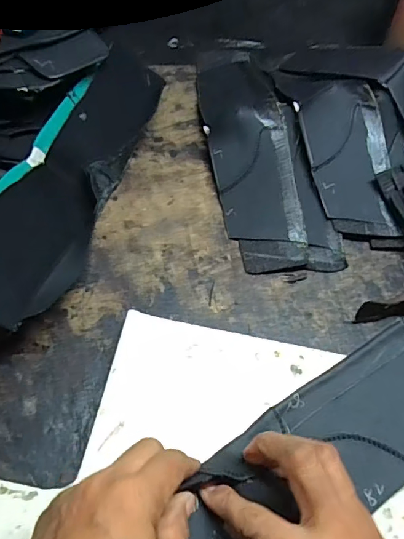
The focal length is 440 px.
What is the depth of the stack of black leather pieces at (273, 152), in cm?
47.7
